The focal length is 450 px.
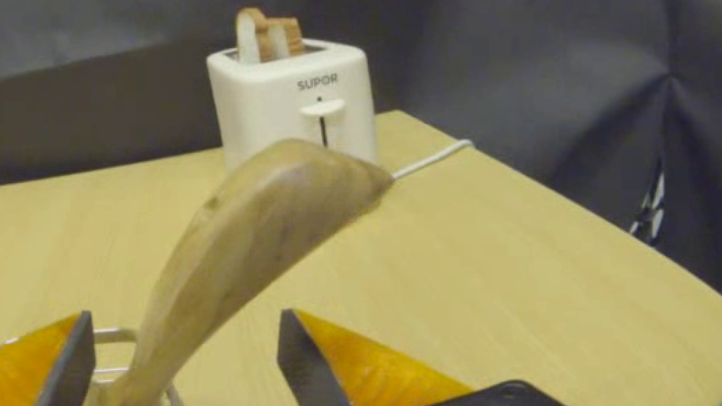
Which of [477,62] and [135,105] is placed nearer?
[135,105]

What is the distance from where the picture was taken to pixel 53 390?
3.43 inches

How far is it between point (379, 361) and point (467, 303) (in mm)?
208

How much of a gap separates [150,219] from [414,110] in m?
0.420

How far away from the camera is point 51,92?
0.495 metres

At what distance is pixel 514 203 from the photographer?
1.465ft

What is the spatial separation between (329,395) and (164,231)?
363mm

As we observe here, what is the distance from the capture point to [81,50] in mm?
478

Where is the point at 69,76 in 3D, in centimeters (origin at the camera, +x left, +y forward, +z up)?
(37.8, 49.1, 19.4)

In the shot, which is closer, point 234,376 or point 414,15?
point 234,376

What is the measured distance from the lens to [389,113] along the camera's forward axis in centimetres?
67.8

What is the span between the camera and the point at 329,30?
1.865ft

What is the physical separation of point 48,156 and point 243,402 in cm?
54.4

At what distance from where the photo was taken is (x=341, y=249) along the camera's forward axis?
0.387 m

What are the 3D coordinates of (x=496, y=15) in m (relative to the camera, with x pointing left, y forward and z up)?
(-0.227, 0.611, 0.292)

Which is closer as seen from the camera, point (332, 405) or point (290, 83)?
point (332, 405)

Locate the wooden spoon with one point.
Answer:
(219,264)

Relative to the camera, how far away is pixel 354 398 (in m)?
0.104
